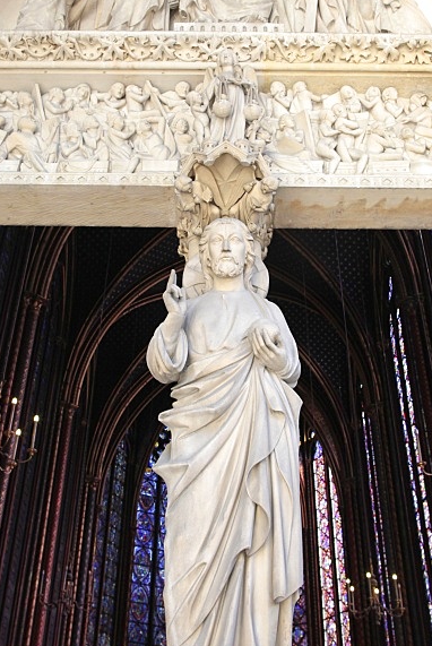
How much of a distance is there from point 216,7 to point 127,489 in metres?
16.0

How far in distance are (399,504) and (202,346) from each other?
10.3m

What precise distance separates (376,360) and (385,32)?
9907 millimetres

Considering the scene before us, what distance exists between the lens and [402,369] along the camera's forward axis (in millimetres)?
14191

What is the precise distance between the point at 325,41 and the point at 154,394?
14.6 meters

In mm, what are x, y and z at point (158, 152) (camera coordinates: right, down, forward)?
(-377, -1127, 5402)

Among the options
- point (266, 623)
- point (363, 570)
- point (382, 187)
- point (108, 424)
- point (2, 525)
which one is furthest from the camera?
point (108, 424)

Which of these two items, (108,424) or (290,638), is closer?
(290,638)

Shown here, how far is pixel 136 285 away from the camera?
52.5ft

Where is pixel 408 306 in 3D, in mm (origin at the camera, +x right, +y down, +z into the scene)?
(2853, -257, 12238)

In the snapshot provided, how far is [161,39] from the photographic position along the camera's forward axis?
5671mm

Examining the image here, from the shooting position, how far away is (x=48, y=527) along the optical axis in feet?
44.8

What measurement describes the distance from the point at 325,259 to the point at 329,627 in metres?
8.15

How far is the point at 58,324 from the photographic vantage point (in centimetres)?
1541

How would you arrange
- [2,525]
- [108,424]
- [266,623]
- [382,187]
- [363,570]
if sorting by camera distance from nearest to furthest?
1. [266,623]
2. [382,187]
3. [2,525]
4. [363,570]
5. [108,424]

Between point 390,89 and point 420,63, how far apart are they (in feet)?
0.87

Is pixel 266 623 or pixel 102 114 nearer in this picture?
pixel 266 623

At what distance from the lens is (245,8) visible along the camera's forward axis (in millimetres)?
6111

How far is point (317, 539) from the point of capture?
61.6ft

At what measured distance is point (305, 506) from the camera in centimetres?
1922

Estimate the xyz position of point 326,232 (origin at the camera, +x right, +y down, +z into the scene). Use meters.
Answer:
(2.00, -1.65, 14.93)

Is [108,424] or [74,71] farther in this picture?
[108,424]

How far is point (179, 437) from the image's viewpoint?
12.4ft
